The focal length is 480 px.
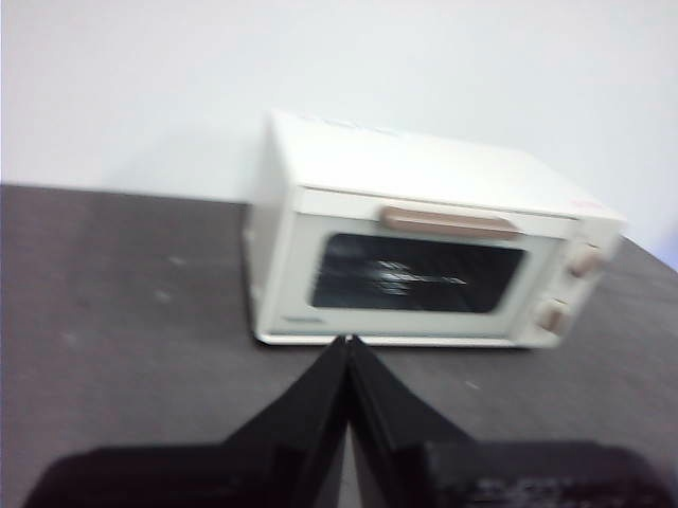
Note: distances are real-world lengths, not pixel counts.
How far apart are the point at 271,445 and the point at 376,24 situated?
71.6 cm

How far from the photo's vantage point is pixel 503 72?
0.780m

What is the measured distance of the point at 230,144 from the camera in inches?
28.40

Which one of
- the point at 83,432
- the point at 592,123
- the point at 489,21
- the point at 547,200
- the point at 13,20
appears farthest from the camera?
the point at 592,123

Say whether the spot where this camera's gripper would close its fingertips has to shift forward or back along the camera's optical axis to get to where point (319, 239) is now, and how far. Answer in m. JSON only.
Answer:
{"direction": "forward", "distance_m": 0.303}

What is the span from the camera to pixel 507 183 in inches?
20.05

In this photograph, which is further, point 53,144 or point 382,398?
point 53,144

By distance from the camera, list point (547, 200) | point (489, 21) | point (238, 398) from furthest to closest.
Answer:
point (489, 21)
point (547, 200)
point (238, 398)

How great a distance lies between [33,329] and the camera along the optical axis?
450 mm

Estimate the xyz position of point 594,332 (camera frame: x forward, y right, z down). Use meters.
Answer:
(0.689, 0.353, 0.112)

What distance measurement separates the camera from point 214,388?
442mm

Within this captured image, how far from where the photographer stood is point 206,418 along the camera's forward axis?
0.412 metres

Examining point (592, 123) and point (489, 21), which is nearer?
point (489, 21)

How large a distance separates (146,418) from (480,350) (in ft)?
1.244

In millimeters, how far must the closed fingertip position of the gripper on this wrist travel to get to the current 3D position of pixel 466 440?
49

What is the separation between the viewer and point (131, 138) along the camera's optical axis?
0.677 m

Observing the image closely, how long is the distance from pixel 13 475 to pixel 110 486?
1.218 feet

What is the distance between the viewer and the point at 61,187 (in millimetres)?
683

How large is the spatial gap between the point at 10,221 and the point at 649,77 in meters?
1.031

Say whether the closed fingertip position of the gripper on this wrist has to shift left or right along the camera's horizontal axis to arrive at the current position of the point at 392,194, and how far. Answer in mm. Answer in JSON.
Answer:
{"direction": "right", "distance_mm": 38}

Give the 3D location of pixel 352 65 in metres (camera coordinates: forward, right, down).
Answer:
(0.706, 0.008, -0.278)

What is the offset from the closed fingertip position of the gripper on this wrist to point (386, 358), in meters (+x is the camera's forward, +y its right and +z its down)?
(0.412, 0.043, 0.086)

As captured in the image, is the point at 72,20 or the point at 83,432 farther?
the point at 72,20

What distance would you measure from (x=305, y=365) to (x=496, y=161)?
327 mm

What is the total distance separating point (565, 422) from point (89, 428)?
458 mm

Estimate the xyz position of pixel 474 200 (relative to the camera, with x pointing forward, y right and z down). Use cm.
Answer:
(43.9, 11.6, -4.9)

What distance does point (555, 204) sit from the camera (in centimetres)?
48.3
